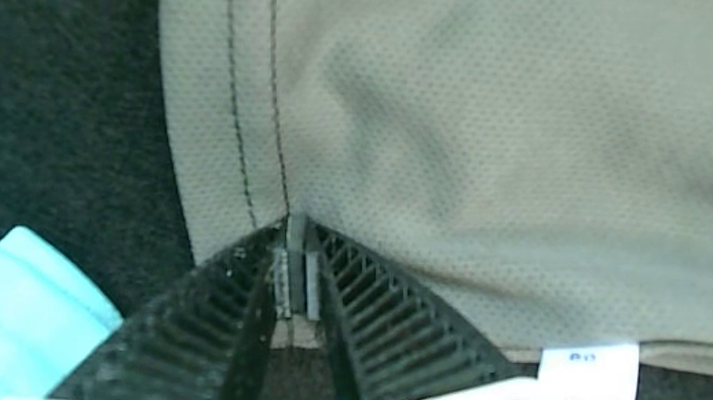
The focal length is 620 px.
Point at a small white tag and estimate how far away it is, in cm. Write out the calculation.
Position in the image: (588, 370)
Opposite edges: (538, 376), (637, 376)
Span in pixels = 637 - 538 = 99 px
Real span ≈ 2.5 cm
Distance = focal length * real span / span in pixels = 620 * 2.5 / 99 = 15.7 cm
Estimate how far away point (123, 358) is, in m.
0.098
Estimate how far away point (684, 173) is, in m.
0.156
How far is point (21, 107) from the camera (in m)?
0.137
